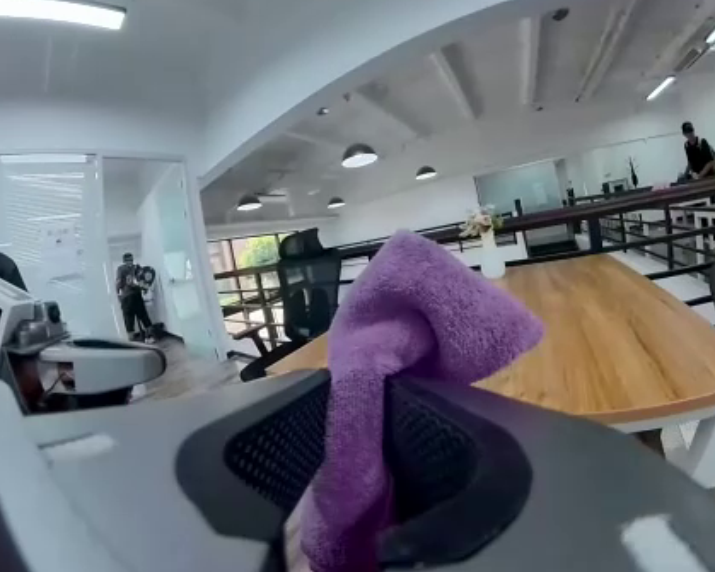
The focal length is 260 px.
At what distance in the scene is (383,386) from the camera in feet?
0.335

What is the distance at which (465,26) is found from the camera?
3.102ft

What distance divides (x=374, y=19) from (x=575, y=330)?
1.984m

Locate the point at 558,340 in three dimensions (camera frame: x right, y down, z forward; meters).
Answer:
(0.422, 0.130, 0.468)

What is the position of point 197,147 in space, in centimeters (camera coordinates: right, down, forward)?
(-195.0, -159.1, 250.1)

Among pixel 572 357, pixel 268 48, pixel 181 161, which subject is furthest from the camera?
pixel 181 161

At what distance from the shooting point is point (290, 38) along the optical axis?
60.49 inches

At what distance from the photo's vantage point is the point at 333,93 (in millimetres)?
1547

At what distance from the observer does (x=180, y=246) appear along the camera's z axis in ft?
9.014

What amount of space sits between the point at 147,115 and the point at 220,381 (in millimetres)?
2984

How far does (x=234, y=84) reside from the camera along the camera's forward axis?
2039 mm

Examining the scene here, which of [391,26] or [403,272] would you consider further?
[391,26]

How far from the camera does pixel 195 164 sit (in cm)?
251.5

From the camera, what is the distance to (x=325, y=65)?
1.416 m

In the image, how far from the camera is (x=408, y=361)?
0.104m

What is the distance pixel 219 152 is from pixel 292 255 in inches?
68.92

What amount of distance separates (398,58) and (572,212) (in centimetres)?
137.4

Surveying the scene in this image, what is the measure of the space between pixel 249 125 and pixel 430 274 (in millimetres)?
2586

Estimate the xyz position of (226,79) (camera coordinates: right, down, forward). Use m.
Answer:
(-1.494, -2.234, 2.106)

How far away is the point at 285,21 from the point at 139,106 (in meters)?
1.895

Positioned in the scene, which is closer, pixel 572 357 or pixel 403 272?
pixel 403 272

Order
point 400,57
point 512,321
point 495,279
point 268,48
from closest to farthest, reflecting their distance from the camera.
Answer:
point 512,321 < point 495,279 < point 400,57 < point 268,48

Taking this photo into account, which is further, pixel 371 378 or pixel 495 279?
pixel 495 279
